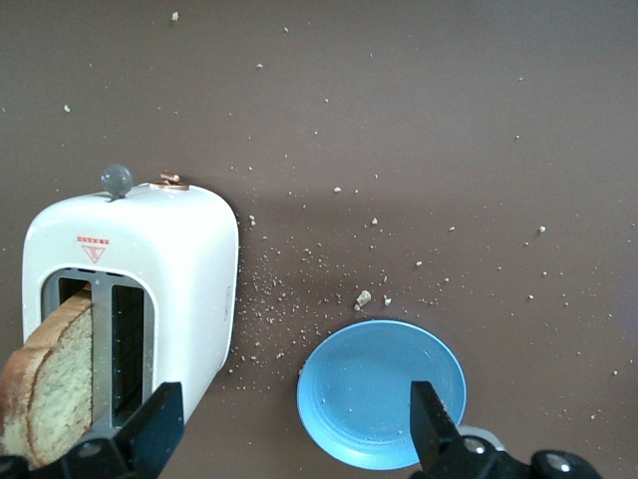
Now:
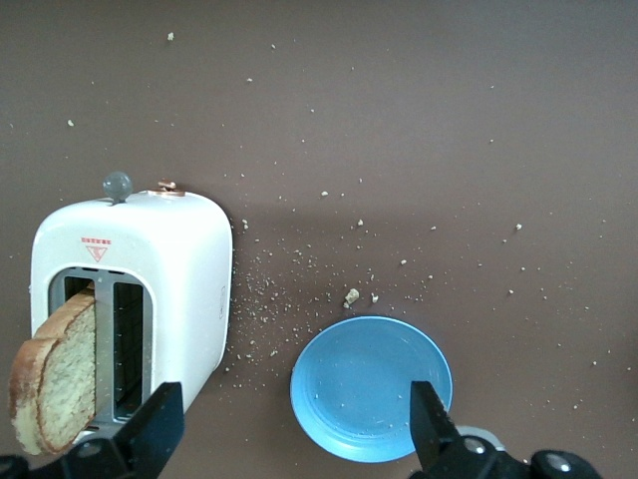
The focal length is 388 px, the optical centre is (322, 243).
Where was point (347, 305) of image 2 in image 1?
[358, 308]
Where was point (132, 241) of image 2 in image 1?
[132, 242]
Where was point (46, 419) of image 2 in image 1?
[37, 435]
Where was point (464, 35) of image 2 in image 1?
[492, 21]
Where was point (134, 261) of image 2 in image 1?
[134, 263]
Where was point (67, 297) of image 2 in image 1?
[61, 300]
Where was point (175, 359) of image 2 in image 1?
[178, 363]
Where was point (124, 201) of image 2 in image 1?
[123, 196]
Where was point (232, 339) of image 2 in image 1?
[237, 340]
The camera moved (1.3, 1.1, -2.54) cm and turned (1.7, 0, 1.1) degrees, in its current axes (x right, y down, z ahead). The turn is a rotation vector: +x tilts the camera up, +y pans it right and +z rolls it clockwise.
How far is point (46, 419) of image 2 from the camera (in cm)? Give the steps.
Match in image 1: (37, 435)
Lens distortion: small
Corrected for the turn = (37, 435) rotated by (-1.7, 0, -1.1) degrees = (36, 455)
Shift in y = 455 - 419 = 36 px
Pixels from centre = 455 - 243 = 212 px
Depth = (focal length * move down - pixels from centre * move ahead) / shift = (388 * 1.1 - 212 * (-2.54)) / 36 = (426.8 - (-538.48)) / 36 = 965.28 / 36 = 26.8 cm
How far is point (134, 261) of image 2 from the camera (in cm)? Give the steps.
Match in image 1: (134, 263)
Lens distortion: small
Corrected for the turn = (134, 263) rotated by (-1.7, 0, -1.1) degrees = (134, 278)
Shift in y = 278 - 261 = 17 px
Pixels from centre = 278 - 243 = 35 px
Depth = (focal length * move down - pixels from centre * move ahead) / shift = (388 * 1.1 - 35 * (-2.54)) / 17 = (426.8 - (-88.9)) / 17 = 515.7 / 17 = 30.3 cm
